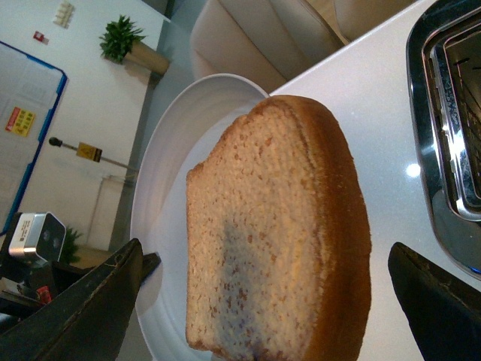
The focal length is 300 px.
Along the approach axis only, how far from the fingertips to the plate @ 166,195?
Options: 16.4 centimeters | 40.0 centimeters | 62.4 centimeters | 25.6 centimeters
16.4 centimeters
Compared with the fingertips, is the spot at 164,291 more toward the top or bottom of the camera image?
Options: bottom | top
bottom
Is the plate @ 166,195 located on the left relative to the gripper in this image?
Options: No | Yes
Yes
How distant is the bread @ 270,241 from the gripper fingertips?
0.5 centimeters
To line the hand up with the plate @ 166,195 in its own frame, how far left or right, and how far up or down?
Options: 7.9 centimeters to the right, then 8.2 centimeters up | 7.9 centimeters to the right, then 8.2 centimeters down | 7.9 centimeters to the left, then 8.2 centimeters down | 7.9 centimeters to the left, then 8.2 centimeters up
7.9 centimeters to the left, then 8.2 centimeters down
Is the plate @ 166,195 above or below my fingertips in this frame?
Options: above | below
above
